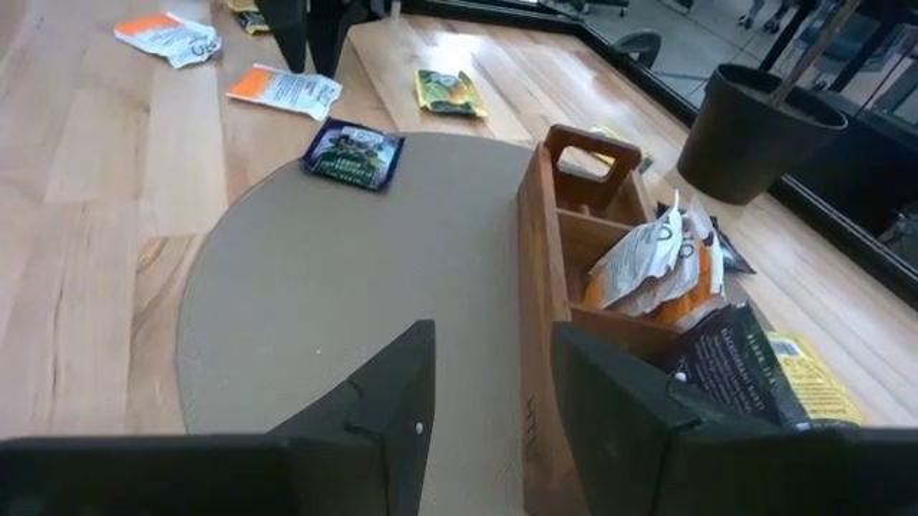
Quick one: the dark packet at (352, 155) relative to the gripper fingertips, in centimeters, axes x right, y down, z forward?
Answer:
-8.7, -9.6, 23.5
